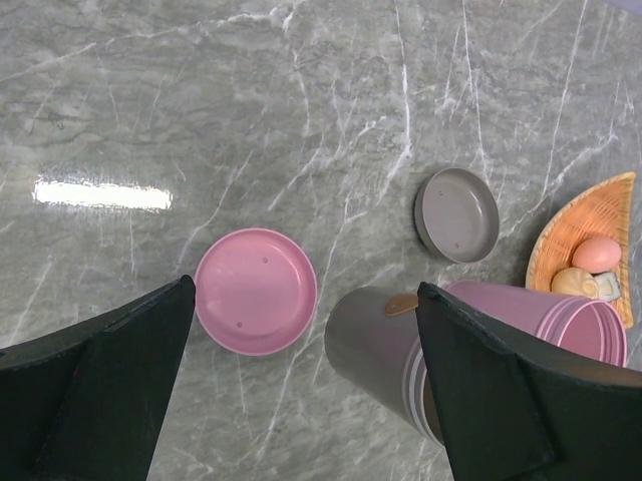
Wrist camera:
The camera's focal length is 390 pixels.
<question>Pixel 585,371 or pixel 400,129, which one's closer?
A. pixel 400,129
B. pixel 585,371</question>
<answer>B.</answer>
<question>For this image, determine the depth of pixel 115,391.
A. 9.5 centimetres
B. 5.9 centimetres
C. 24.0 centimetres
D. 15.1 centimetres</question>
<answer>A.</answer>
<question>How far from the camera would you say pixel 25,228 is?
A. 103.7 centimetres
B. 55.9 centimetres
C. 30.1 centimetres
D. 192.5 centimetres</question>
<answer>C.</answer>
<question>What depth would a depth sensor at the camera report for pixel 84,163?
A. 31.6 centimetres
B. 17.3 centimetres
C. 5.2 centimetres
D. 9.5 centimetres</question>
<answer>A.</answer>
<question>Please tell me the depth of pixel 274,49 as seen from the camera.
A. 74.7 centimetres
B. 37.6 centimetres
C. 18.9 centimetres
D. 148.5 centimetres</question>
<answer>B.</answer>
